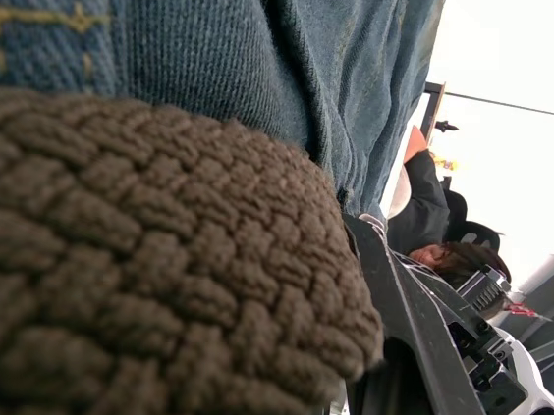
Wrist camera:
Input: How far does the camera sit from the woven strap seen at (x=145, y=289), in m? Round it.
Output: It's roughly 0.05m from the lens.
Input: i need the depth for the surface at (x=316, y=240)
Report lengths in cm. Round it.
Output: Somewhere near 6cm.
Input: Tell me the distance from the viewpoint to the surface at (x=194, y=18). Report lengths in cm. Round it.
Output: Maybe 6cm.
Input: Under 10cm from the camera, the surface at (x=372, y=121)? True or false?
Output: false
